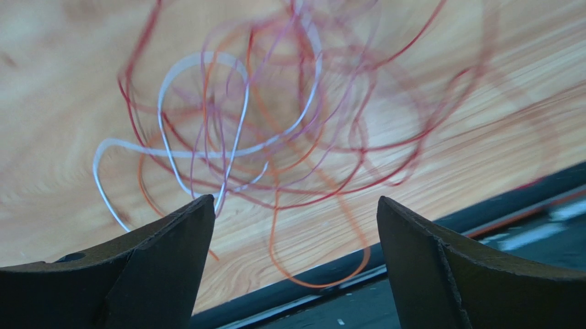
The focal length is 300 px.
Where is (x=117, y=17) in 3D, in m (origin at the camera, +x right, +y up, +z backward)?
(-0.131, 0.109, -0.214)

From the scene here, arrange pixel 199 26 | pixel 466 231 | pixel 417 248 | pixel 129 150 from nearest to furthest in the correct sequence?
pixel 417 248 < pixel 199 26 < pixel 129 150 < pixel 466 231

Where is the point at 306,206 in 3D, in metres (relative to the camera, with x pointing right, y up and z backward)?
(0.008, -0.034, -0.261)

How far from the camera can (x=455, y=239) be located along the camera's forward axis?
0.09 metres

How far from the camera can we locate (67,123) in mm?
232

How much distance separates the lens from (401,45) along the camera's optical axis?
0.752 ft

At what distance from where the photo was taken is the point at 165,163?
0.24m

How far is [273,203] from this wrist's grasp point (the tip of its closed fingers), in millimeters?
111

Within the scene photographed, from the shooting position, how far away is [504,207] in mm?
274

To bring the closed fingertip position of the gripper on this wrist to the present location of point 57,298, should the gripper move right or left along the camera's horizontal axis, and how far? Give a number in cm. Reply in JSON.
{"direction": "left", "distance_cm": 4.2}

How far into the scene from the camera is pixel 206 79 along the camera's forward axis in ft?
0.75

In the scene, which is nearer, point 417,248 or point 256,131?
point 417,248

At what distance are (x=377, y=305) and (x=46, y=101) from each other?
336mm

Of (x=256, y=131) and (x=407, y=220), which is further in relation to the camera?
(x=256, y=131)

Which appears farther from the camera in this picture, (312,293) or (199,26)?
(312,293)

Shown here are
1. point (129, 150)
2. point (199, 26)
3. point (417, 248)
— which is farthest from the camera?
point (129, 150)

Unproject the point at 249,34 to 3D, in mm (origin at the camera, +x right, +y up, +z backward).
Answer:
(-36, 100, -222)

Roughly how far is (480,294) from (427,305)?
30 millimetres

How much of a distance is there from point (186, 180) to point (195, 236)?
0.461 ft

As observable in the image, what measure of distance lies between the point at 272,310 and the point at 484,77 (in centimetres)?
28.3

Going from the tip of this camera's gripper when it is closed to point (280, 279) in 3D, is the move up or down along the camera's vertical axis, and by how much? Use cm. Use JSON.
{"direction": "down", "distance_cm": 8.7}

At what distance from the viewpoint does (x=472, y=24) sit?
22.8cm

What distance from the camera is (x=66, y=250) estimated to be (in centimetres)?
26.0

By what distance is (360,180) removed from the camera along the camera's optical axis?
257 mm

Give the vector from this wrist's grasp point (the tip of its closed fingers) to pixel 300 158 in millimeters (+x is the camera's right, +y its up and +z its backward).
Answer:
(3, 26, -99)

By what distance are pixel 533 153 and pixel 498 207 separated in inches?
2.20

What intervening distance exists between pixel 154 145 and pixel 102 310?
0.20 meters
